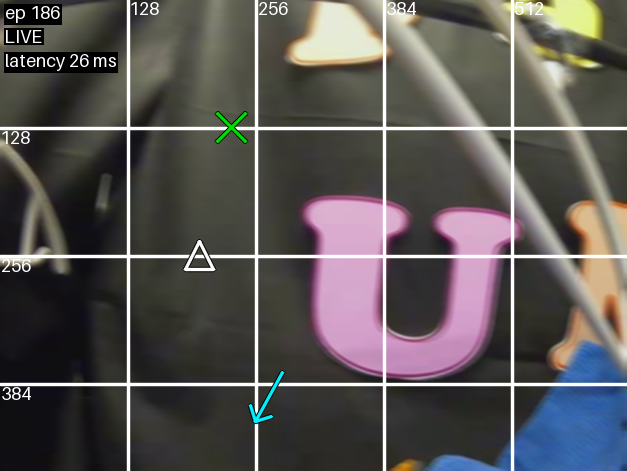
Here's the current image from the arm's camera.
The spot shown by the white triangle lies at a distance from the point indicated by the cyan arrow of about 0.280 m.
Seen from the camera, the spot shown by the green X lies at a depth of 0.645 m.
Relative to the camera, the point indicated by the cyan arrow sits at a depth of 0.583 m.
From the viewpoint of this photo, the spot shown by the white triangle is 0.620 m away.
